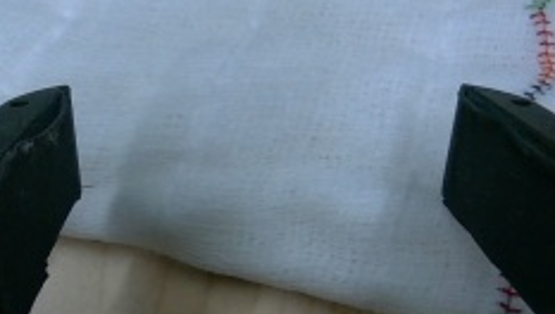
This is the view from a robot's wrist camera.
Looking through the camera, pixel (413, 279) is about ninety-five millimetres away.
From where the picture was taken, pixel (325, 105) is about one hundred three millimetres away.
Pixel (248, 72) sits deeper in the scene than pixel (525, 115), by twenty-seven millimetres.
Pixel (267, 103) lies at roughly one hundred four millimetres from the camera.
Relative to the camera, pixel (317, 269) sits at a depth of ninety-four millimetres.
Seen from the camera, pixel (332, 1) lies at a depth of one hundred fifteen millimetres.
